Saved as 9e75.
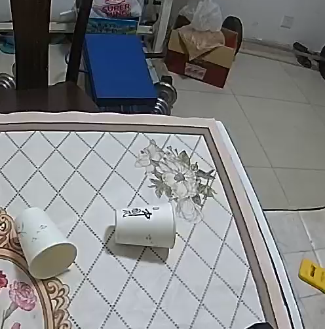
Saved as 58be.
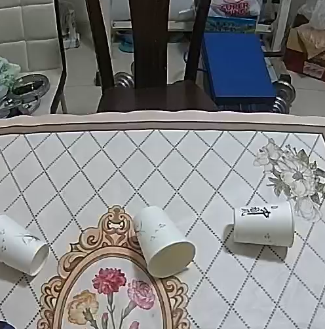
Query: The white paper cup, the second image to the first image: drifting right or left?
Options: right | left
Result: left
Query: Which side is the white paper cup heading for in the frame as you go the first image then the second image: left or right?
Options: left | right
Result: right
